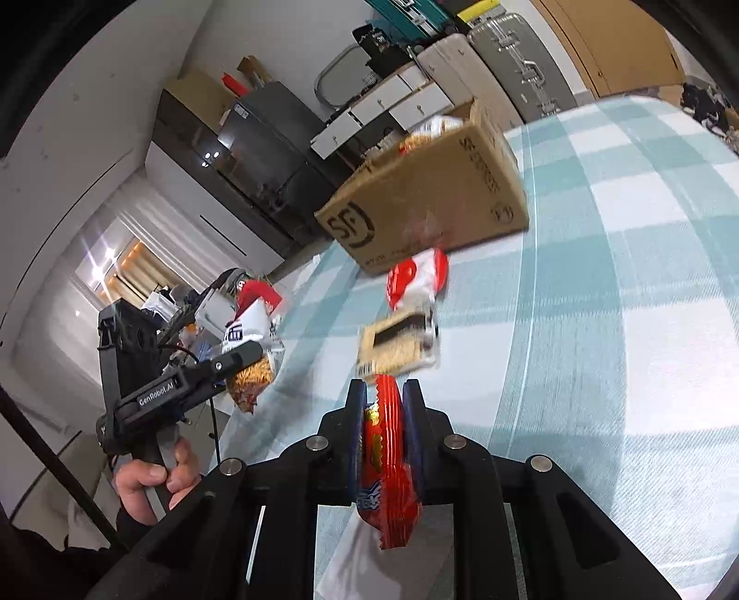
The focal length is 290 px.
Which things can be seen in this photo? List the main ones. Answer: Grippers, snack packets, cardboard box, checked tablecloth, suitcases, a hand
Distance of the biscuit pack located at (396, 347) from the lens? Answer: 231 mm
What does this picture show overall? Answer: A black gripper holds a red packet over a table with a checked cloth, while a hand-held gripper on the left holds another packet and a cardboard box stands behind.
Is the red snack packet located at (386, 471) nearer to the point the photo was taken from than the point at (576, 321)? Answer: yes
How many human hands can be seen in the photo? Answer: One human hand can be seen.
